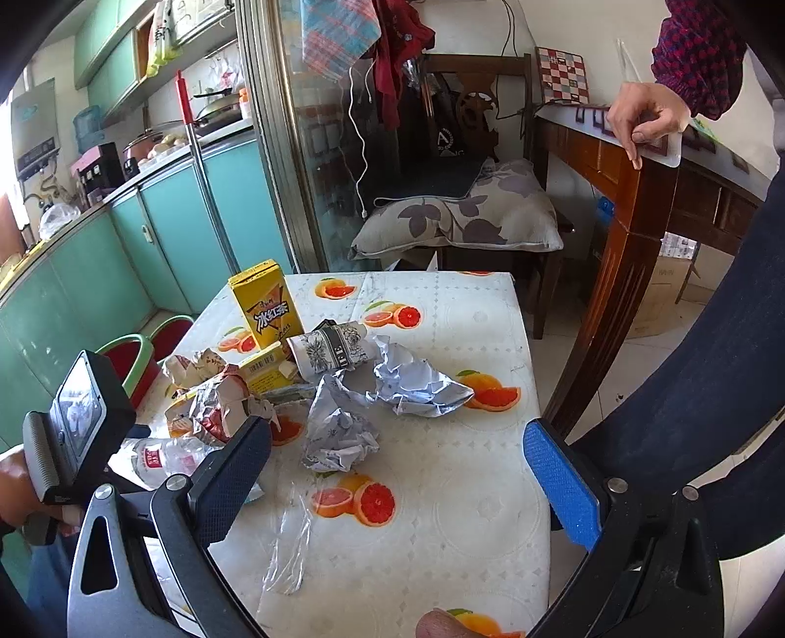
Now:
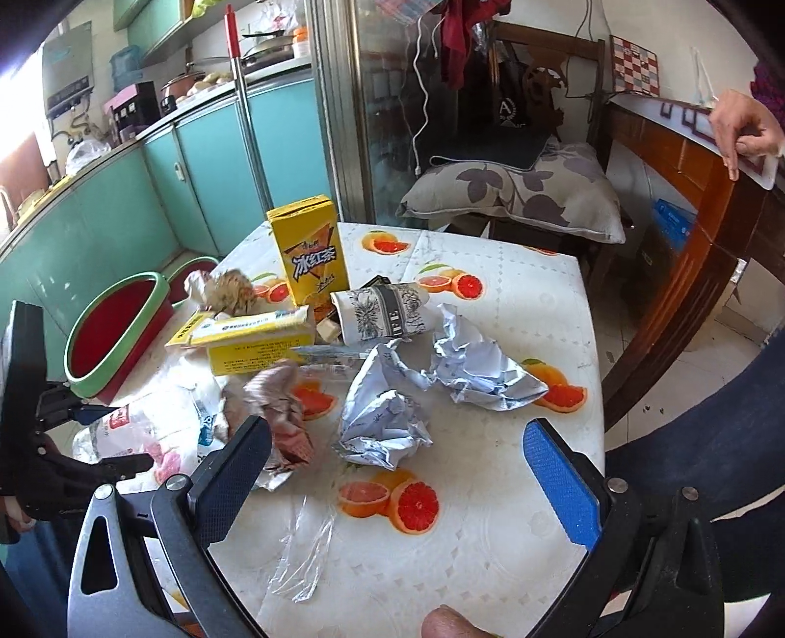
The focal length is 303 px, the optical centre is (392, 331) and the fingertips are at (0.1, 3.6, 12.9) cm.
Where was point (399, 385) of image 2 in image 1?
[347, 406]
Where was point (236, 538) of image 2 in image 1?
[233, 547]
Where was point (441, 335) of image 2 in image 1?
[379, 362]
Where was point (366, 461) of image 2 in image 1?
[326, 467]
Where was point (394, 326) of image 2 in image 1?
[340, 358]
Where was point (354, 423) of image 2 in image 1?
[314, 439]
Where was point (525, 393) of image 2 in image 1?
[454, 399]
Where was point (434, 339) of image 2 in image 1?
[374, 366]
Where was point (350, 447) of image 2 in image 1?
[313, 459]
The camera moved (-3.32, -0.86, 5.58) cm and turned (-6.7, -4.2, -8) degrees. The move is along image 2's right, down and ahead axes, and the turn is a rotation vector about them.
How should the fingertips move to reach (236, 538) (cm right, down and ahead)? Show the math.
In image 1: (233, 547)
Lens distortion: too large to triangulate
Estimated depth ≈ 17.4 cm
Right of the camera ≈ -12.4 cm
Down from the camera ≈ 16.4 cm
Offset = (right, down, depth) − fingertips = (-12.4, 16.4, 17.4) − (0.1, 3.6, 12.9) = (-12.5, 12.8, 4.5) cm
If I closed now, would that point be between the fingertips? no
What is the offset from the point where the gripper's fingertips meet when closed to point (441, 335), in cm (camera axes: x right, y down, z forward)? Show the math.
In image 1: (379, 362)
Lens distortion: small
With the camera's turn undone = (379, 362) rotated by (6.7, 4.2, 8) degrees = (399, 326)
Disparity in x = 399 − 441 = -42 px
Pixels from centre = 399 − 392 = 7 px
Depth = (focal length × move right − pixels from centre × move ahead) / disparity = (303 × (-3.32) − 7 × 5.58) / (-42) = (-1005.96 − 39.06) / (-42) = -1045.02 / (-42) = 24.9 cm
Right of the camera = (x − centre x) × depth / focal length = (441 − 392) × 24.9 / 303 = 4.0 cm
Down from the camera = (y − centre y) × depth / focal length = (335 − 331) × 24.9 / 303 = 0.3 cm
Offset = (right, down, depth) − fingertips = (4.0, 0.3, 24.9) − (0.1, 3.6, 12.9) = (3.9, -3.3, 12.0) cm
If I closed now, would that point be between the fingertips? no
